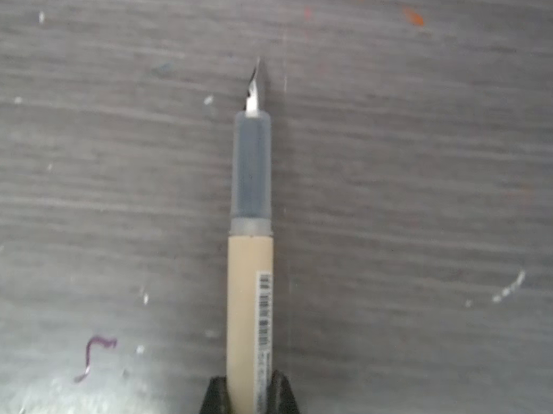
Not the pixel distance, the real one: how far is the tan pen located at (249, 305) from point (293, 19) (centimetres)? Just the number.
7.5

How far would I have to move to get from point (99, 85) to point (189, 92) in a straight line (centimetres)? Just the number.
2.6

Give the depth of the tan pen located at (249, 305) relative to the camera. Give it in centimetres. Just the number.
8.6

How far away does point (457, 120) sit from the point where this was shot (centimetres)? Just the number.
10.7

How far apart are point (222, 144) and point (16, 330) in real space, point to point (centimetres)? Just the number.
8.0

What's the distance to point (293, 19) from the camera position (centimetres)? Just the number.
10.2

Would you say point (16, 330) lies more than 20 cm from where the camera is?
No.

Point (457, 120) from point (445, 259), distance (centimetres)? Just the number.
3.8

